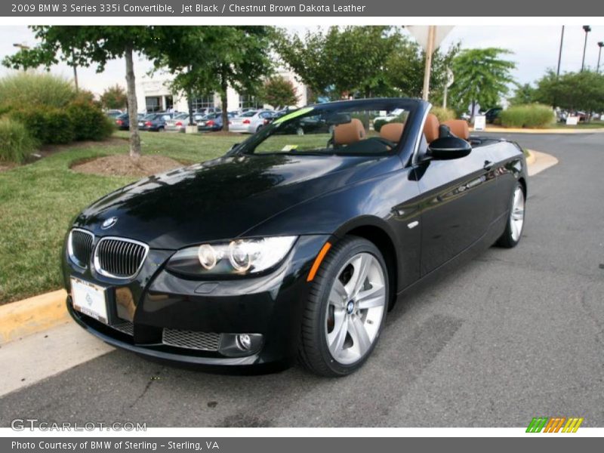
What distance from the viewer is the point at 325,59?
70.8 feet

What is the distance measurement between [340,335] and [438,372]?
60 cm

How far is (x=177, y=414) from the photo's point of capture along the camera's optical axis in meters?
2.44

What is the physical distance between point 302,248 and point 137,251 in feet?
2.65

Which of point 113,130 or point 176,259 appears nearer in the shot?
point 176,259

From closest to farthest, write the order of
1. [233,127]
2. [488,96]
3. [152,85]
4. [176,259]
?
[176,259], [233,127], [488,96], [152,85]

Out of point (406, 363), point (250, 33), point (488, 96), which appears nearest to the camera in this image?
point (406, 363)

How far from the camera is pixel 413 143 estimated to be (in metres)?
3.39

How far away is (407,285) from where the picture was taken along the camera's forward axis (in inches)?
124

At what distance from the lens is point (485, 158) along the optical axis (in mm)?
4281

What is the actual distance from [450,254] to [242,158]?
1.70m

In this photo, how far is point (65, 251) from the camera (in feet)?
9.82

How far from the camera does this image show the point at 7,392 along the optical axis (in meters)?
2.68

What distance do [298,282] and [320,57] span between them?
68.4ft

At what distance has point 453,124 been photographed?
199 inches

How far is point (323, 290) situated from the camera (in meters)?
2.41

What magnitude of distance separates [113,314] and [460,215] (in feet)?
8.05

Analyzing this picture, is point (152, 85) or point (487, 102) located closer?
point (487, 102)

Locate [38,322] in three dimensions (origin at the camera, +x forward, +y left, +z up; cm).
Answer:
(337, 176, -64)

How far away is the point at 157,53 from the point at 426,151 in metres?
6.48

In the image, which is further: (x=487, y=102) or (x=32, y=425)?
(x=487, y=102)

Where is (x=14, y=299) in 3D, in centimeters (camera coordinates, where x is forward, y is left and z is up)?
(352, 200, -51)

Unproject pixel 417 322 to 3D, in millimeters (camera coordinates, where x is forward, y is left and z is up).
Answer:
(3418, -784, -646)
